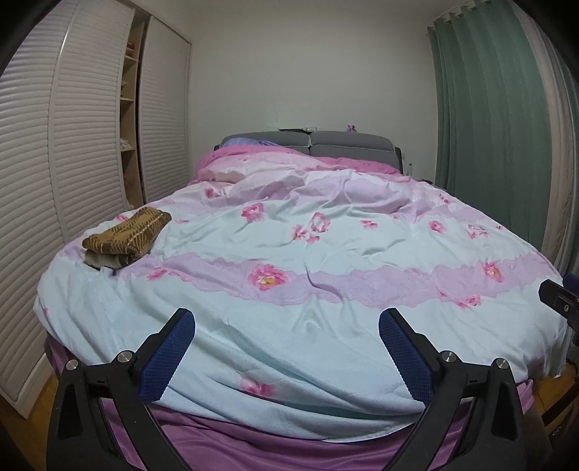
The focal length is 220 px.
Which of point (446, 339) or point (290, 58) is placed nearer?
point (446, 339)

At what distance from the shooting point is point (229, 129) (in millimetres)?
2222

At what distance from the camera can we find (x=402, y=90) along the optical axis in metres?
1.826

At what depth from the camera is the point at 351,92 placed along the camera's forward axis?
1.964 meters

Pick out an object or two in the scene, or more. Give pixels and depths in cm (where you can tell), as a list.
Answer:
- louvred wardrobe doors (32, 188)
- folded brown patterned garment (126, 230): 47.1 cm
- grey headboard (307, 142): 203.6 cm

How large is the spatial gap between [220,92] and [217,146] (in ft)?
2.332

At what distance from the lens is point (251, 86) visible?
2003mm

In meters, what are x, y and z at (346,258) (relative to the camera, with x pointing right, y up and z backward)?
(0.133, -0.027, -0.482)

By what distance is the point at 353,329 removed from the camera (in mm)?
284

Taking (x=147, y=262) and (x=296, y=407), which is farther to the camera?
(x=147, y=262)

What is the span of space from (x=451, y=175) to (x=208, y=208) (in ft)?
7.999

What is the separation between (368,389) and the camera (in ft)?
0.610

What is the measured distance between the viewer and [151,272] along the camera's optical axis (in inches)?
14.90

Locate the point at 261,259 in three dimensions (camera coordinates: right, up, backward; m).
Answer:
(-0.053, -0.026, -0.472)

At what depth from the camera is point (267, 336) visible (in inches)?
10.68

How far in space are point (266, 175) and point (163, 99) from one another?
5.936 ft

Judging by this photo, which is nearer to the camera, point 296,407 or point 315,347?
point 296,407

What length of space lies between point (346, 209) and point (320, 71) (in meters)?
2.252
